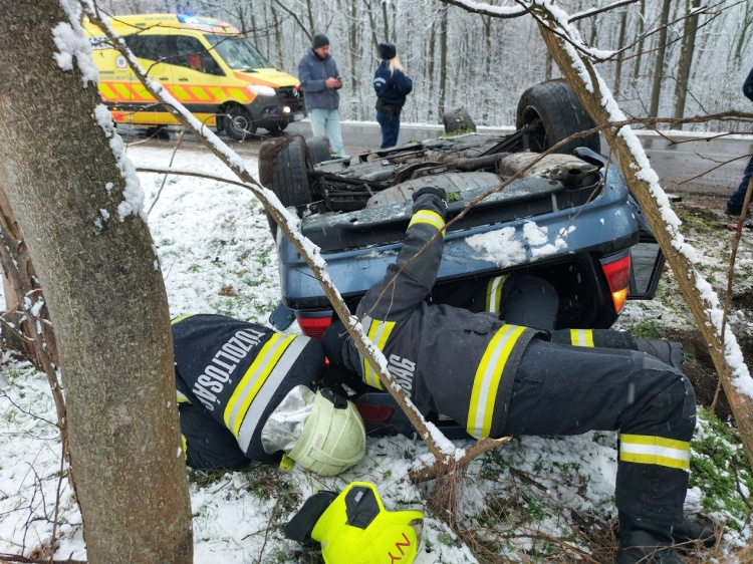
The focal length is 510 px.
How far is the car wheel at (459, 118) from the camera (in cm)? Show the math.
Endpoints: (443, 123), (474, 124)
True size ~ 36.3 cm
Apparent size = sqrt((474 - 443)**2 + (124 - 123)**2) = 31 px
Depth = focal length * true size / apparent size = 510 * 36.3 / 31 = 597.2 cm
